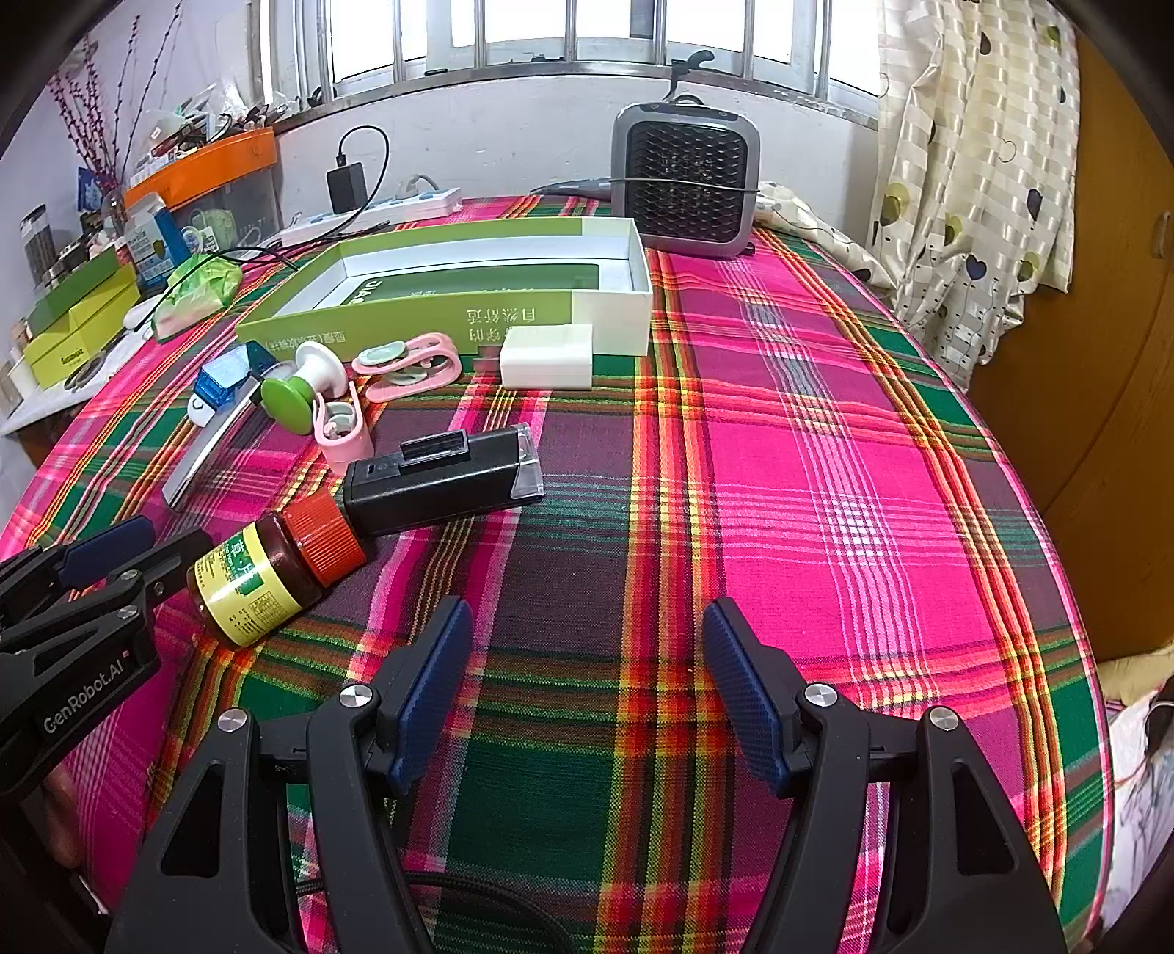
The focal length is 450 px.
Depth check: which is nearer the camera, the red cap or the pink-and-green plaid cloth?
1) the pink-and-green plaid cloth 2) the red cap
2) the red cap
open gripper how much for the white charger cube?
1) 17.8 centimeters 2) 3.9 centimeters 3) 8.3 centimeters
2) 3.9 centimeters
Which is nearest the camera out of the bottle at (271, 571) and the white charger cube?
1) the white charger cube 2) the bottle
2) the bottle
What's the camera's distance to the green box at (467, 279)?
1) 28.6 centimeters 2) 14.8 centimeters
1) 28.6 centimeters
